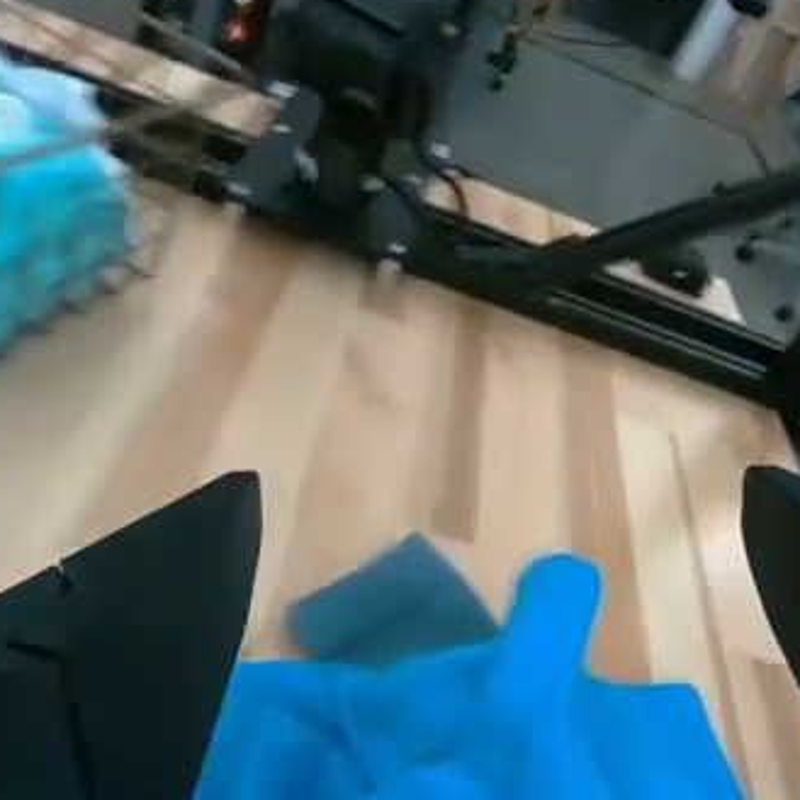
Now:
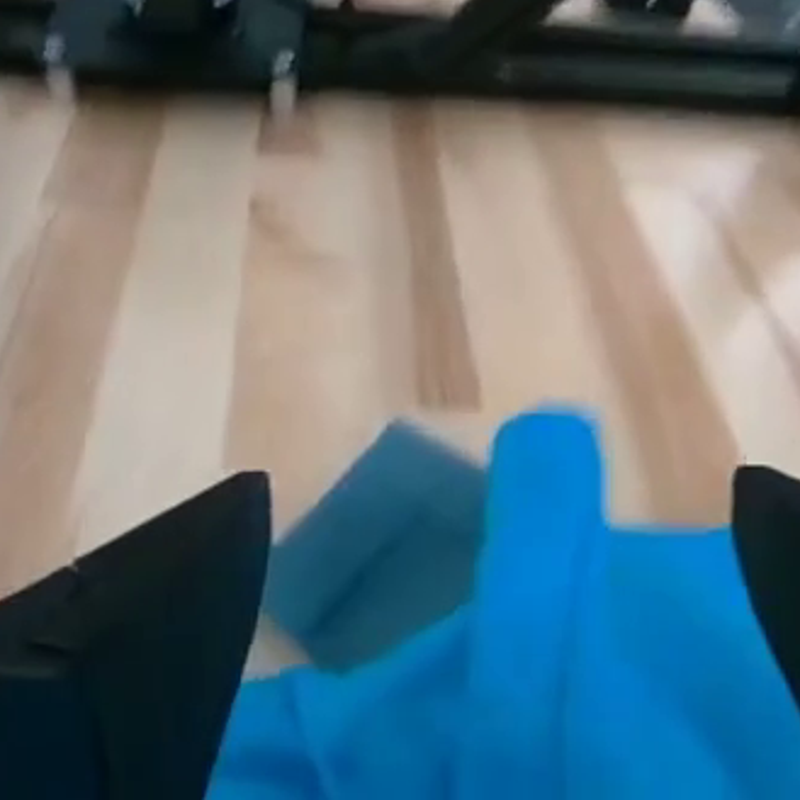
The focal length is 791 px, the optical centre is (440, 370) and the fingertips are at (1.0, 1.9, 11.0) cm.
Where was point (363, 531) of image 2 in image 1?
[378, 599]
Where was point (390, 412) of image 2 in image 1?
[411, 526]
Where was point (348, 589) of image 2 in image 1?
[359, 636]
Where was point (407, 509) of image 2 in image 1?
[412, 592]
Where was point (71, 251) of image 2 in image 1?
[215, 339]
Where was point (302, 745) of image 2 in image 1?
[335, 710]
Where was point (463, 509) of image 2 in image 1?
[452, 604]
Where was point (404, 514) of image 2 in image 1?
[410, 595]
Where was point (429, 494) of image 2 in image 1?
[429, 587]
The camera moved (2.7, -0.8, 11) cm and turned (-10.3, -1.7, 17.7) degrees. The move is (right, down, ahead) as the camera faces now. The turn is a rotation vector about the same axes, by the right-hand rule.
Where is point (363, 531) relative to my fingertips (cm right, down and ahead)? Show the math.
Same point in image 1: (378, 599)
Lens distortion: small
Without the rotation = (378, 599) rotated by (10.3, 1.7, -17.7) degrees = (452, 457)
Parallax in x = 452 - 363 = 89 px
Pixels from centre = 452 - 440 = 12 px
Depth = (focal length * move right - pixels from centre * move ahead) / parallax = (791 * 2.7 - 12 * 11) / 89 = (2135.7 - 132) / 89 = 2003.7 / 89 = 22.5 cm
Right of the camera = (x - centre x) * depth / focal length = (363 - 440) * 22.5 / 791 = -2.2 cm
Down from the camera = (y - centre y) * depth / focal length = (531 - 370) * 22.5 / 791 = 4.6 cm
Offset = (right, down, depth) - fingertips = (-2.2, 4.6, 22.5) - (1.0, 1.9, 11.0) = (-3.2, 2.7, 11.5) cm
If I closed now, would that point be between the fingertips? no
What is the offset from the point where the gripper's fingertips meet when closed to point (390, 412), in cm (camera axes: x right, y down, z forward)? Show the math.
Same point in image 1: (411, 526)
Lens distortion: small
Without the rotation = (411, 526) rotated by (10.3, 1.7, -17.7) degrees = (461, 382)
Parallax in x = 461 - 390 = 71 px
Pixels from centre = 461 - 440 = 21 px
Depth = (focal length * move right - pixels from centre * move ahead) / parallax = (791 * 2.7 - 21 * 11) / 71 = (2135.7 - 231) / 71 = 1904.7 / 71 = 26.8 cm
Right of the camera = (x - centre x) * depth / focal length = (390 - 440) * 26.8 / 791 = -1.7 cm
Down from the camera = (y - centre y) * depth / focal length = (412 - 370) * 26.8 / 791 = 1.4 cm
Offset = (right, down, depth) - fingertips = (-1.7, 1.4, 26.8) - (1.0, 1.9, 11.0) = (-2.7, -0.5, 15.8) cm
If I closed now, would that point be between the fingertips? no
